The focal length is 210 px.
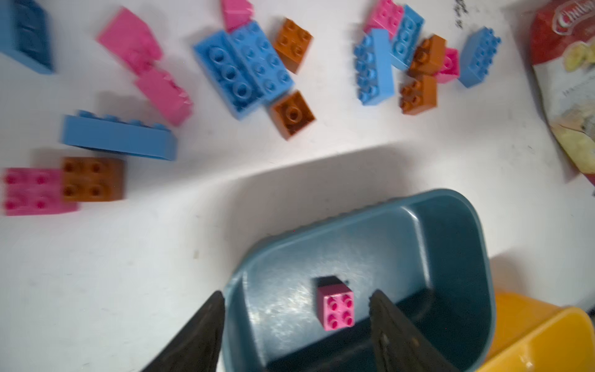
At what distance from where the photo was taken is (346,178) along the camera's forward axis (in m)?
0.235

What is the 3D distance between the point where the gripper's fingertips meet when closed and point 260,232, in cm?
12.0

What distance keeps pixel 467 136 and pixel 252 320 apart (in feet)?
1.122

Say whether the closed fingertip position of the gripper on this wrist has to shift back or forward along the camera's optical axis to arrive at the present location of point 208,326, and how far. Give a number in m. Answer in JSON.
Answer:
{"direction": "back", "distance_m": 0.017}

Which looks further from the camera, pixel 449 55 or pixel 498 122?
pixel 498 122

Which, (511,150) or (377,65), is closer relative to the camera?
(377,65)

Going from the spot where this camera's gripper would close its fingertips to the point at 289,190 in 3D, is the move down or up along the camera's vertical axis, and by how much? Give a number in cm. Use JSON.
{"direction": "up", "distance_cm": 4.2}

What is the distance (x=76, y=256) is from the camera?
0.169m

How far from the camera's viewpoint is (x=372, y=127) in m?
0.246

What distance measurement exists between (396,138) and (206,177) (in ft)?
0.719

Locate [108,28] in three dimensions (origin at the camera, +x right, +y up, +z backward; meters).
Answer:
(-0.138, 0.105, -0.152)

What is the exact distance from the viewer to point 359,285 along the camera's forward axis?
0.233 metres

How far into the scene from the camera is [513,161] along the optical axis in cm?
30.9

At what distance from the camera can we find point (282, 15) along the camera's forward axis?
8.66 inches

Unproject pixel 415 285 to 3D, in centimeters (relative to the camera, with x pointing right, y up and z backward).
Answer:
(14.4, -11.8, -25.3)

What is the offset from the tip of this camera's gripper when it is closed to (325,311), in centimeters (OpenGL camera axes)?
(2.8, -6.5, -10.5)

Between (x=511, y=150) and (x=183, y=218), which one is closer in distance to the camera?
(x=183, y=218)

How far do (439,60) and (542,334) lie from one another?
37.0 centimetres

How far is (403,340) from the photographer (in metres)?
0.067

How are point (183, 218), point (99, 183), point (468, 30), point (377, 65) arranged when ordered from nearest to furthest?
point (99, 183), point (183, 218), point (377, 65), point (468, 30)

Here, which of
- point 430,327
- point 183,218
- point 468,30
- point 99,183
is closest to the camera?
point 99,183

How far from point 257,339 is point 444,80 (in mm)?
348

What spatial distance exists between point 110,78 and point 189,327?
0.680 ft

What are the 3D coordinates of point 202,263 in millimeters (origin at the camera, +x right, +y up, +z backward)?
(-87, -71, -194)

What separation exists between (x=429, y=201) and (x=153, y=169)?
0.881ft

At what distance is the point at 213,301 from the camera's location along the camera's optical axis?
85mm

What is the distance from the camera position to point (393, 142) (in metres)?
0.253
